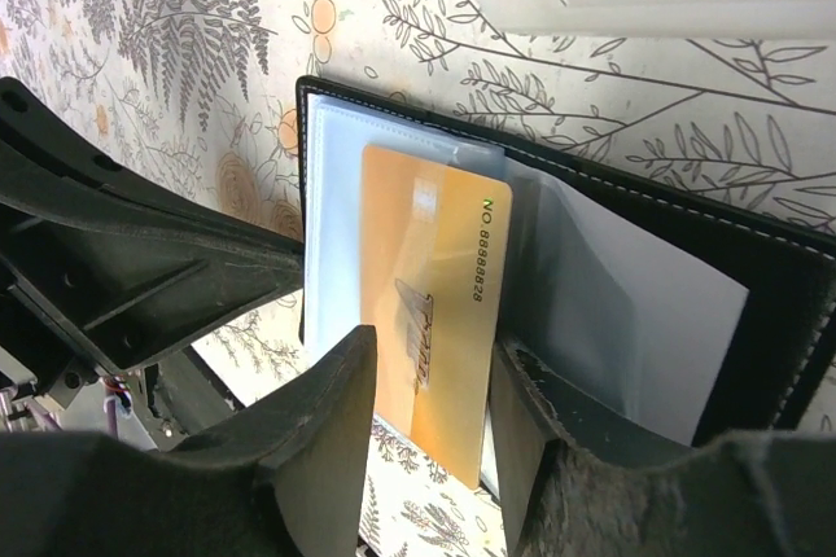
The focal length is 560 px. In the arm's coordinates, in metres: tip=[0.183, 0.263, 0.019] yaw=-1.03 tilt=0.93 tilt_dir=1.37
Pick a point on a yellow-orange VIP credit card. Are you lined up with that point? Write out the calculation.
Yellow-orange VIP credit card: pixel (434, 207)
Going straight down, the gripper lands at: (431, 340)
Offset right in the picture ≈ 0.003 m
Offset up in the picture ≈ 0.036 m
Picture right, in the arm's axes = (cos(yaw), sin(yaw)) = (cos(-1.03), sin(-1.03)) = (0.515, -0.857)
Picture up, in the arm's axes = (-sin(yaw), cos(yaw)) = (0.857, 0.515)
Move = offset right × picture right + offset up × picture up = 0.003 × (0.515, -0.857) + 0.036 × (0.857, 0.515) = (0.032, 0.016) m
Goal = tip + move = (0.183, 0.263) + (0.032, 0.016) = (0.215, 0.279) m
Distance to move = √(0.032² + 0.016²) = 0.036 m
Lined up (within 0.02 m)? 0.036 ≥ 0.02, so no
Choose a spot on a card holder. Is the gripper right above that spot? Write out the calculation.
Card holder: pixel (805, 272)
Going straight down, the gripper lands at: (431, 340)
Offset right in the picture ≈ 0.078 m
Offset up in the picture ≈ 0.033 m
Picture right, in the arm's axes = (cos(yaw), sin(yaw)) = (cos(-1.03), sin(-1.03)) = (0.515, -0.857)
Picture up, in the arm's axes = (-sin(yaw), cos(yaw)) = (0.857, 0.515)
Move = offset right × picture right + offset up × picture up = 0.078 × (0.515, -0.857) + 0.033 × (0.857, 0.515) = (0.068, -0.050) m
Goal = tip + move = (0.183, 0.263) + (0.068, -0.050) = (0.251, 0.213) m
Distance to move = √(0.068² + (-0.050)²) = 0.084 m
Lined up (within 0.02 m)? 0.084 ≥ 0.02, so no
